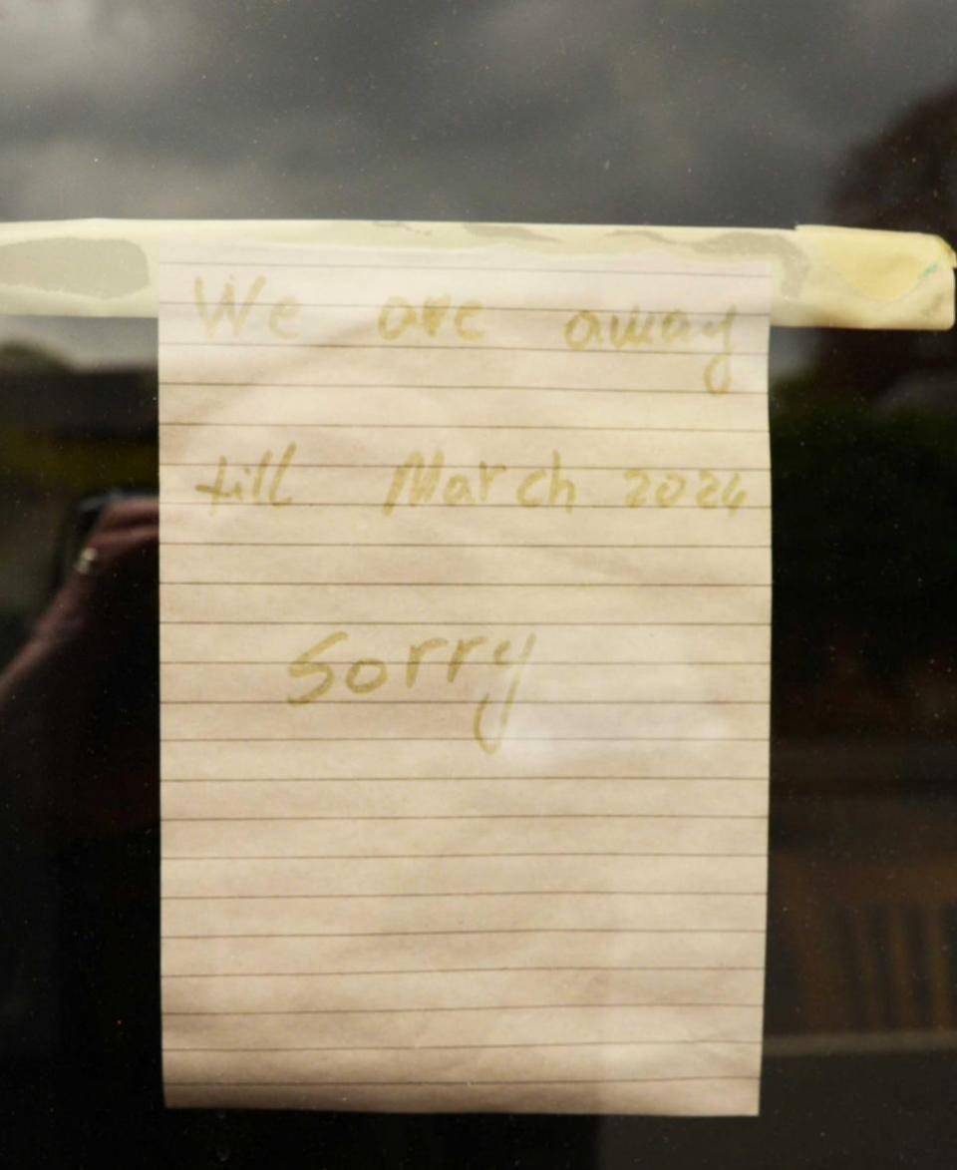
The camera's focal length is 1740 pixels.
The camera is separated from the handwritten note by 407 mm.
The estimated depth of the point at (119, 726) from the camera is 408 mm.
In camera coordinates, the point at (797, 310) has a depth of 413 mm.
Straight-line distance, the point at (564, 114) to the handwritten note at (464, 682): 134 mm.
